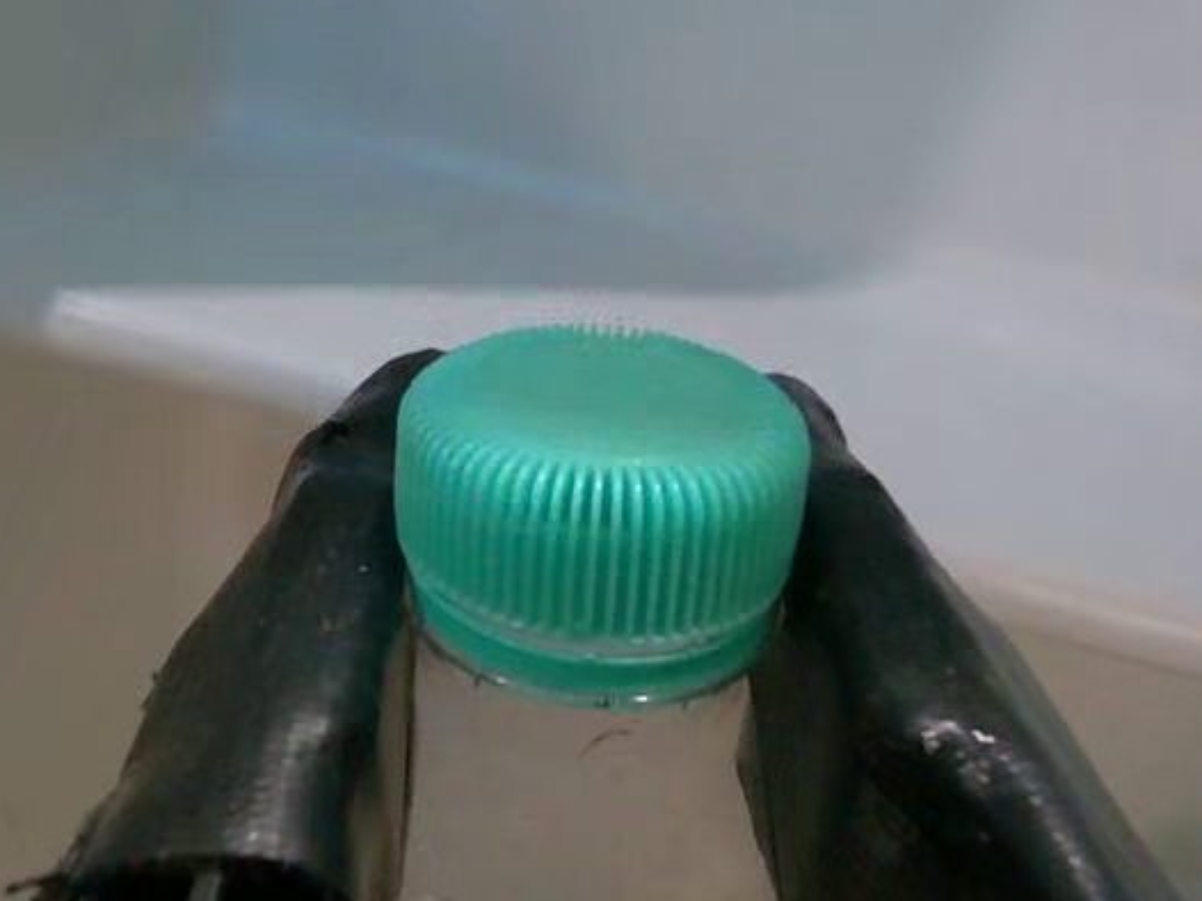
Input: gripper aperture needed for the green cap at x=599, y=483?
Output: 2.8 cm
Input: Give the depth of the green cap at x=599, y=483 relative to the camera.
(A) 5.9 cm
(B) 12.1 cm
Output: A
